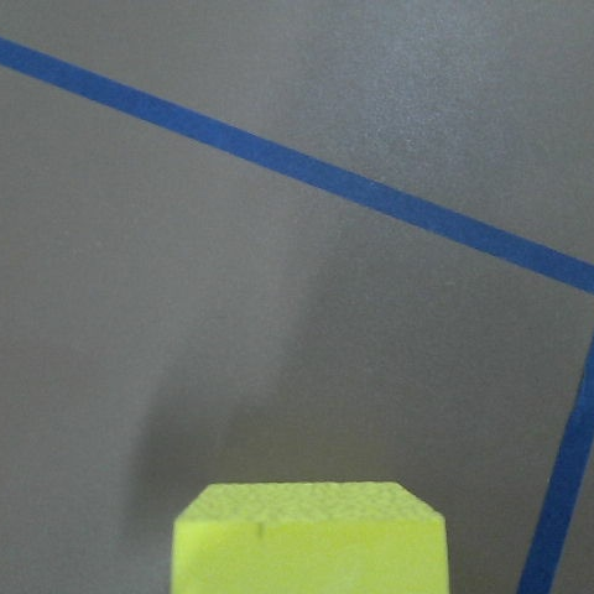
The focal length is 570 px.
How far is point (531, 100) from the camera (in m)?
0.21
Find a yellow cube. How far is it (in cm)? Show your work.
Location: (266, 537)
Edge pixels: (175, 538), (444, 538)
Size in pixels = 444 − 175 = 269 px
Real size ≈ 5.9 cm
Distance from the camera = focal length × real size / size in pixels = 570 × 5.9 / 269 = 12.5 cm
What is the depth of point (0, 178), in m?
0.20
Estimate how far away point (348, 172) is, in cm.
20.3
